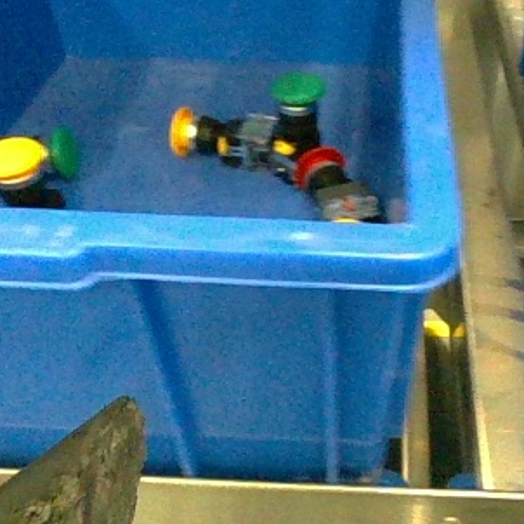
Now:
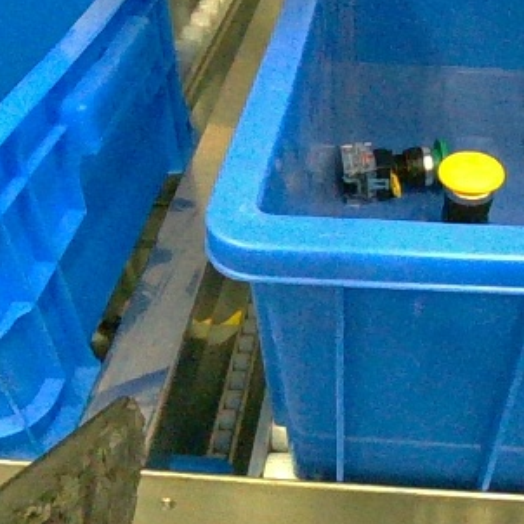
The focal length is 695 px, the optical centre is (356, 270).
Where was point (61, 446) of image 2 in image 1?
on the gripper
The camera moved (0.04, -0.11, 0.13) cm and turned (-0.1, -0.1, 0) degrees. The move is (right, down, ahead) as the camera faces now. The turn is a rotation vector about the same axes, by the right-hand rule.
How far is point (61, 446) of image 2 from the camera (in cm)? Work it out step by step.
Match in image 1: it moves with the camera, so can't triangulate
Depth ≈ 8.2 cm
